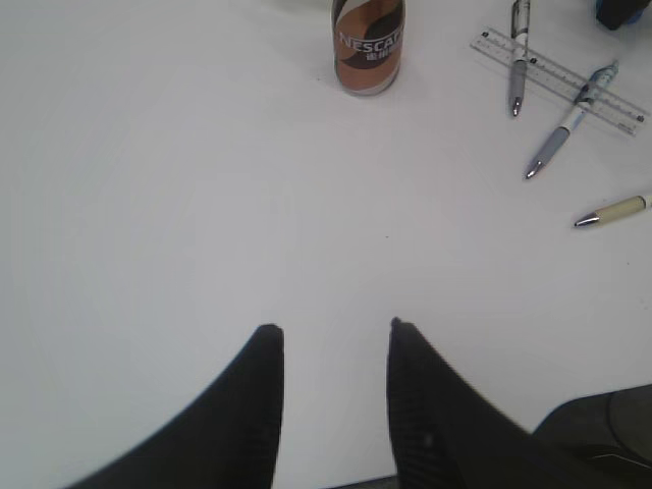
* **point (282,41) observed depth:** 19.1 inches
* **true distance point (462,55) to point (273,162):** 8.0 inches
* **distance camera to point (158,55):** 19.1 inches
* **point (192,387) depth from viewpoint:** 14.2 inches
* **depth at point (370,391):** 13.9 inches
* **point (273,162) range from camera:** 17.0 inches
